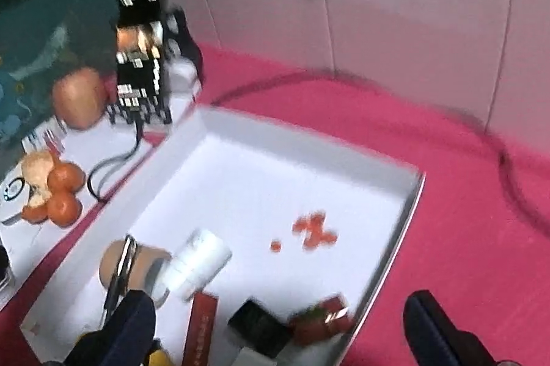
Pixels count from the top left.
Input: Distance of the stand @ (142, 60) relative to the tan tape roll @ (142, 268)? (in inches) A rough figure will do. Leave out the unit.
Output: 11
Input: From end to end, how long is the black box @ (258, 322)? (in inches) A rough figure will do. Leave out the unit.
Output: 2
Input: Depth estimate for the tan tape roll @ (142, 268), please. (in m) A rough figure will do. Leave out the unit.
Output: 0.28
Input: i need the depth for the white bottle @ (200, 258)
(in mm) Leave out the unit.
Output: 296
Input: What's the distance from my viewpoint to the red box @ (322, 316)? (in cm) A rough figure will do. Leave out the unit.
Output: 26
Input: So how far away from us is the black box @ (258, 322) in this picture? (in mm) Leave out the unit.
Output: 266
